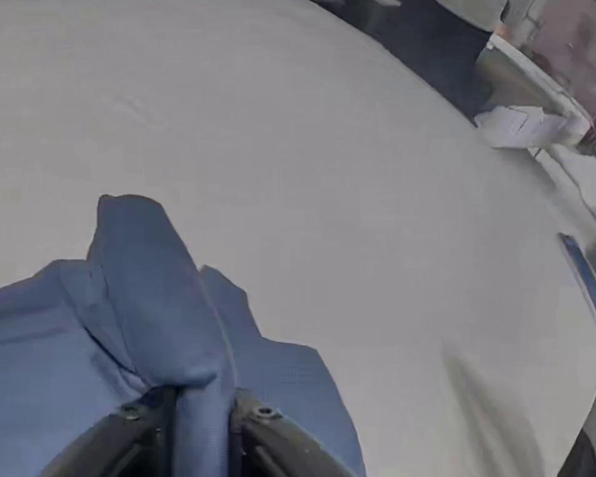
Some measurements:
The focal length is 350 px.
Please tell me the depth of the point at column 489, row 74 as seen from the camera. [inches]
I'd say 50.5 in.
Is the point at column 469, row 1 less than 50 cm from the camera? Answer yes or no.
No
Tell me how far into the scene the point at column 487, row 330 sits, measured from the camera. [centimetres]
The camera is 28.2 cm from the point at column 487, row 330.
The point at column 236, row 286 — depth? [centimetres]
Somewhere near 20.7 cm.
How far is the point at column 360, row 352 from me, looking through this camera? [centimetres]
About 21.6 cm from the camera.
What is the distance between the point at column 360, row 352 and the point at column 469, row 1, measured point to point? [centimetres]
The distance is about 141.5 cm.
